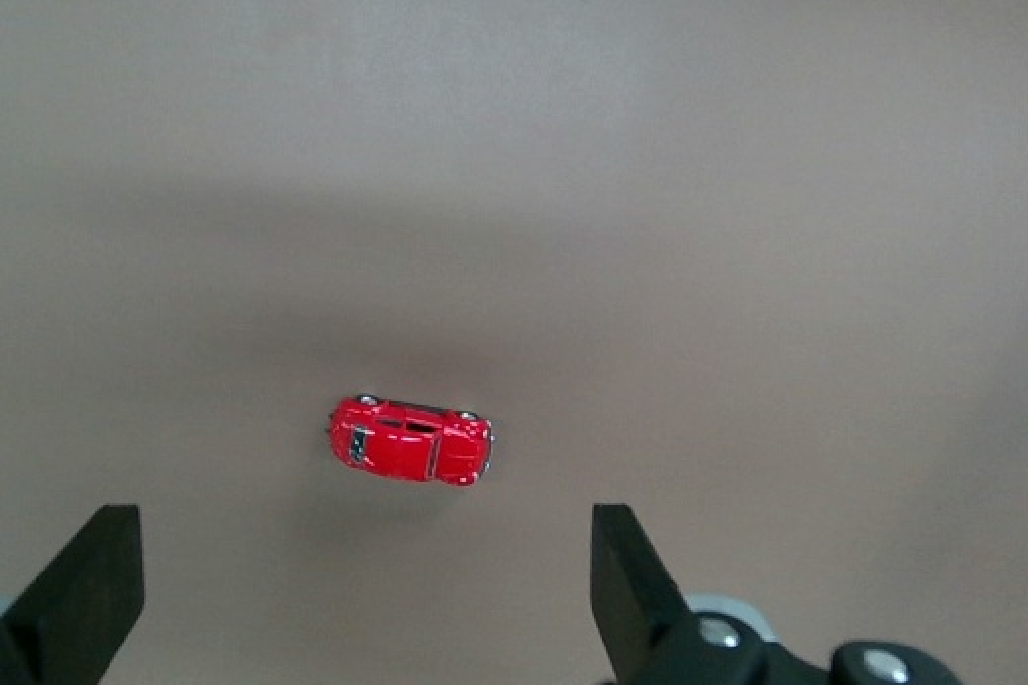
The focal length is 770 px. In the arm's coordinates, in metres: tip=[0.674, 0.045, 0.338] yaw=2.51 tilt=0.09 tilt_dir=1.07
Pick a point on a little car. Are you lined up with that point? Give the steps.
Little car: pixel (385, 439)
Where the gripper would land: (394, 238)
Offset right in the image ~ -0.008 m
Offset up in the image ~ -0.118 m
Image right, in the arm's axes = (cos(yaw), sin(yaw)) = (cos(2.51), sin(2.51)) = (-0.807, 0.590)
Image up, in the arm's axes = (-sin(yaw), cos(yaw)) = (-0.590, -0.807)
Move = offset right * image right + offset up * image up = -0.008 * (-0.807, 0.590) + (-0.118) * (-0.590, -0.807) = (0.076, 0.091) m
New position = tip + move = (0.674, 0.045) + (0.076, 0.091) = (0.750, 0.136) m
Distance to move = sqrt(0.076**2 + 0.091**2) = 0.119 m
Lined up (within 0.02 m)? 0.119 >= 0.02, so no
